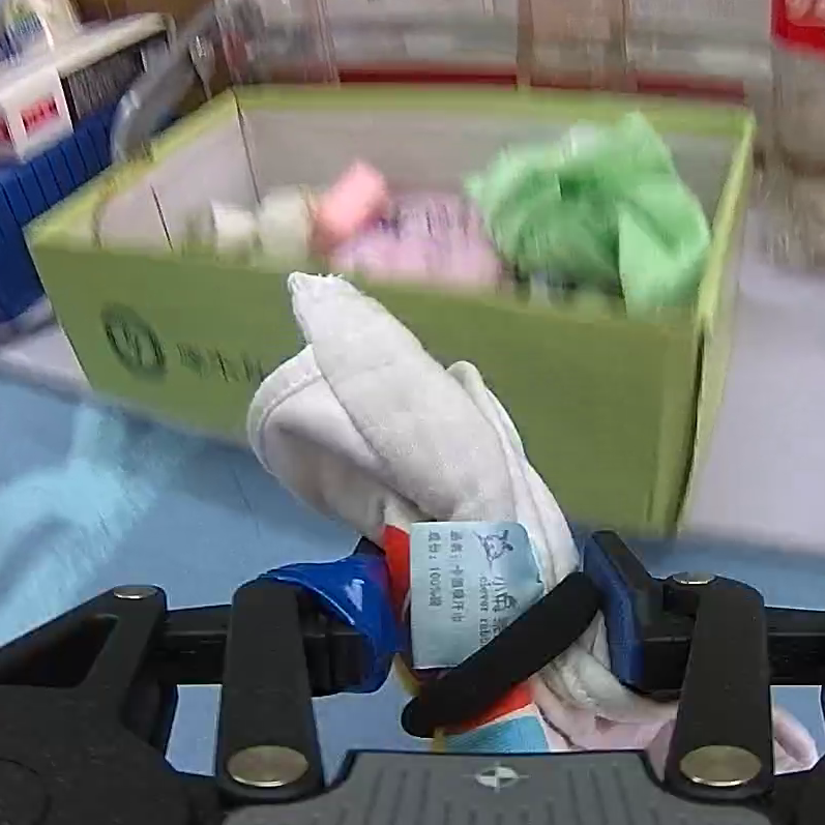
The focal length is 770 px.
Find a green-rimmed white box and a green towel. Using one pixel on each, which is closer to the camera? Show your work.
Green-rimmed white box: pixel (612, 399), depth: about 21.6 cm
Green towel: pixel (589, 207), depth: about 29.1 cm
Compare the depths: 21.6 < 29.1
Answer: green-rimmed white box
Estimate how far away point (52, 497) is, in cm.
30.9
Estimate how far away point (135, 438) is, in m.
0.335
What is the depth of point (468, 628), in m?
0.107
